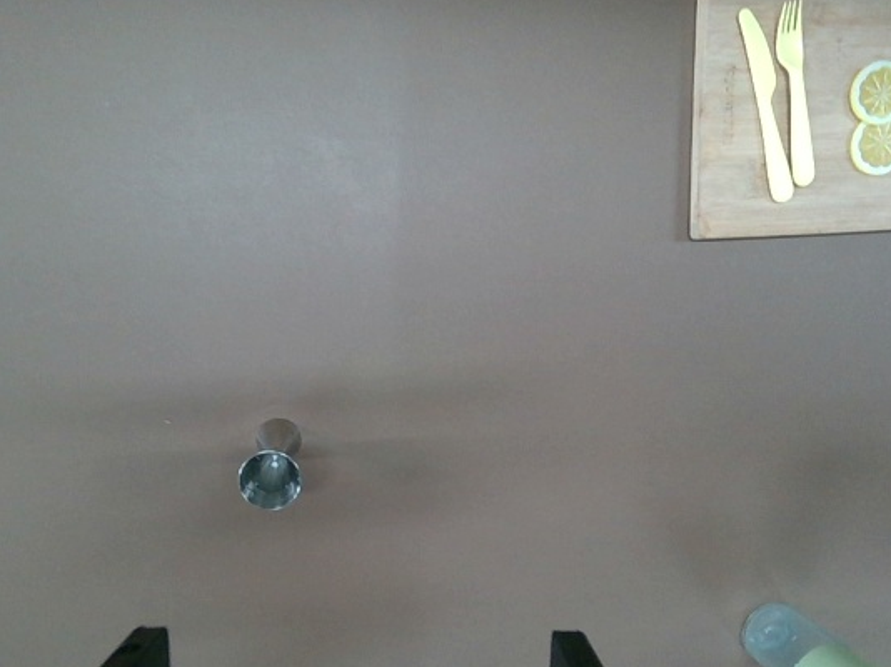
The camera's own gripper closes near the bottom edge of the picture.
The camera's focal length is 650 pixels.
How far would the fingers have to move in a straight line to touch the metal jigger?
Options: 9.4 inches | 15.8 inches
15.8 inches
